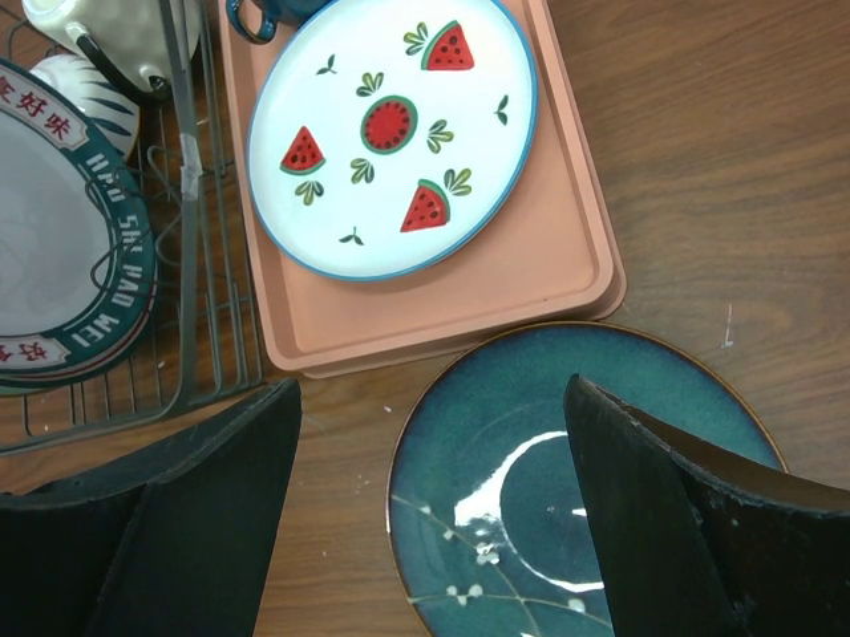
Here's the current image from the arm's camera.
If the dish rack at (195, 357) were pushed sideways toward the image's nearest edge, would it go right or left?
Left
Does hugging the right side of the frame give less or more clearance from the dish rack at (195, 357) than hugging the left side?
More
